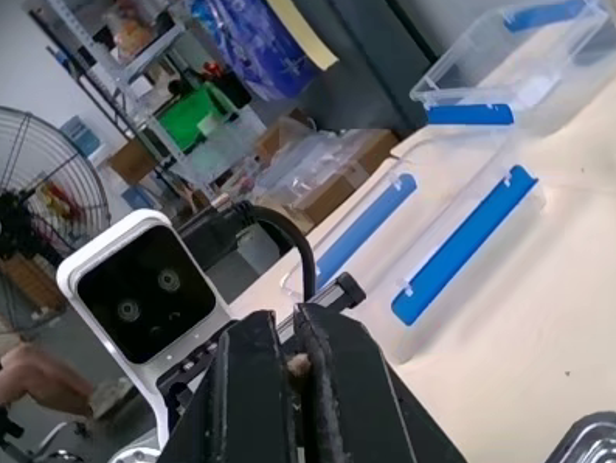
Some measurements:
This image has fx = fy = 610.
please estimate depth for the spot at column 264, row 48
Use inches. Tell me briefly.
The spot at column 264, row 48 is at a depth of 55.1 inches.
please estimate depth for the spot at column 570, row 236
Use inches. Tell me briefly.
The spot at column 570, row 236 is at a depth of 18.3 inches.
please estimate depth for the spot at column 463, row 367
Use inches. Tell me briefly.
The spot at column 463, row 367 is at a depth of 16.7 inches.
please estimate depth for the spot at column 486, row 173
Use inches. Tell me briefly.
The spot at column 486, row 173 is at a depth of 23.9 inches.
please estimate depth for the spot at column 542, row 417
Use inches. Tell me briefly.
The spot at column 542, row 417 is at a depth of 13.5 inches.
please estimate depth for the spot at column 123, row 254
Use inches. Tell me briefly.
The spot at column 123, row 254 is at a depth of 8.7 inches.
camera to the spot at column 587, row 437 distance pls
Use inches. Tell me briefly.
Along the camera's viewing axis, the spot at column 587, row 437 is 12.2 inches out.
